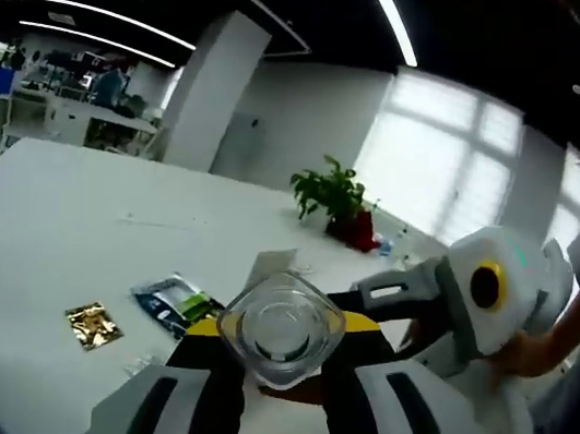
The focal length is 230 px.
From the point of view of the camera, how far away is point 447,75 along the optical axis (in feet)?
6.182

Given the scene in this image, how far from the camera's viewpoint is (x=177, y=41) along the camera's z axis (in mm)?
3615

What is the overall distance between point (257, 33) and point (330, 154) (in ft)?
6.429

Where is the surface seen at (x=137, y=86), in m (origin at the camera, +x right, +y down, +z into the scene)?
(-4.051, -3.439, 4.429)

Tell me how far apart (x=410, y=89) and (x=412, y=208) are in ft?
4.625

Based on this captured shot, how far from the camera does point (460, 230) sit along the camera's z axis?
189.5 centimetres

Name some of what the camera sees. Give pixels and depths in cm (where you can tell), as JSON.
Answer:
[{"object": "clear cap", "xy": [281, 323]}, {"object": "table", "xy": [46, 227]}, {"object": "gold sachet", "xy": [92, 324]}, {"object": "blue-green sachet", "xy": [170, 302], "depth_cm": 30.6}, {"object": "white tube", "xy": [274, 265], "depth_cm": 21.5}, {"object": "potted plant", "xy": [332, 192], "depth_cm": 101.7}]

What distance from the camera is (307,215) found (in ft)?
3.646

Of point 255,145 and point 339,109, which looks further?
point 255,145

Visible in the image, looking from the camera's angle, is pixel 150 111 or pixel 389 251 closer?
pixel 389 251

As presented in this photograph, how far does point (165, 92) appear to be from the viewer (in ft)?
16.408

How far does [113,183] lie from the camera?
544mm

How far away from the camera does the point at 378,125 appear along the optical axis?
2391 millimetres

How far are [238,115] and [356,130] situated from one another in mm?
2046

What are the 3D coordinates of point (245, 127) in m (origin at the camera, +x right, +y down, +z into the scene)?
(-0.707, -1.430, 3.441)

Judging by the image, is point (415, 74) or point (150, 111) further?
point (150, 111)

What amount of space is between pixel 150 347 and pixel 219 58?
9.930ft

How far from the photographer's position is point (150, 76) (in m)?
4.552
